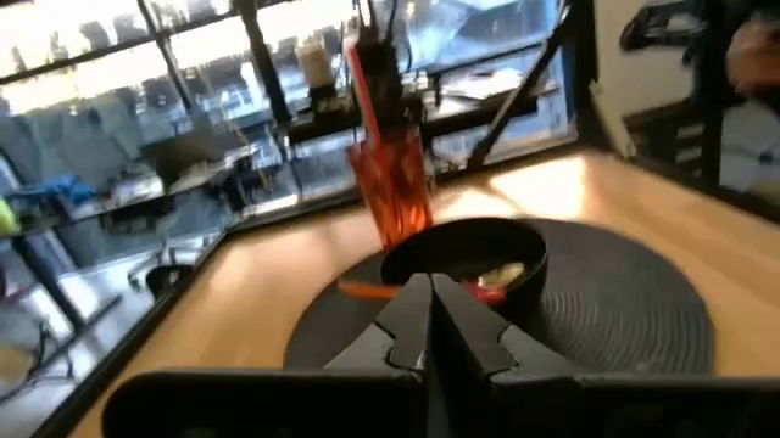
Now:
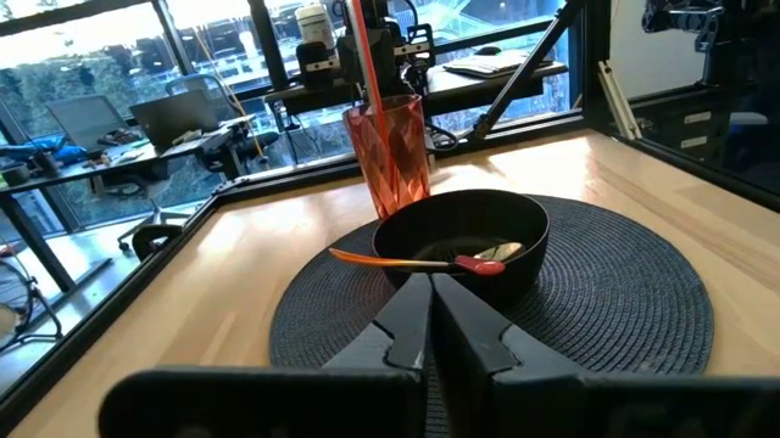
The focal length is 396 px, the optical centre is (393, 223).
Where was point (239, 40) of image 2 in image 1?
[241, 76]
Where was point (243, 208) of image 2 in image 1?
[251, 242]
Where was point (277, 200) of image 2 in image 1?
[284, 232]
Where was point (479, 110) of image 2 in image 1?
[477, 130]
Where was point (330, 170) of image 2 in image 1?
[335, 202]
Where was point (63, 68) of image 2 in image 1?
[73, 112]
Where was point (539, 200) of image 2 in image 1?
[538, 225]
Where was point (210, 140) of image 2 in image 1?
[216, 176]
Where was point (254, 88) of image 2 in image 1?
[257, 122]
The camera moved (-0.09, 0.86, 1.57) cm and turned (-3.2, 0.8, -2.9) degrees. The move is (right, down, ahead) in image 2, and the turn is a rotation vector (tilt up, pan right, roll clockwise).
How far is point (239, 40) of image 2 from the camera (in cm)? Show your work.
Match in image 1: (241, 76)
Lens distortion: small
Without the rotation = (241, 76) rotated by (3.2, -0.8, 2.9) degrees = (239, 41)
Shift in y = 41 - 40 = 1 px, too small to triangulate
Estimated depth ~ 316.9 cm
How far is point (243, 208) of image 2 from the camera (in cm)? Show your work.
Match in image 1: (251, 242)
Lens distortion: small
Without the rotation = (251, 242) rotated by (3.2, -0.8, 2.9) degrees = (245, 213)
Shift in y = 213 - 208 = 5 px, too small to triangulate
Estimated depth ~ 71.6 cm
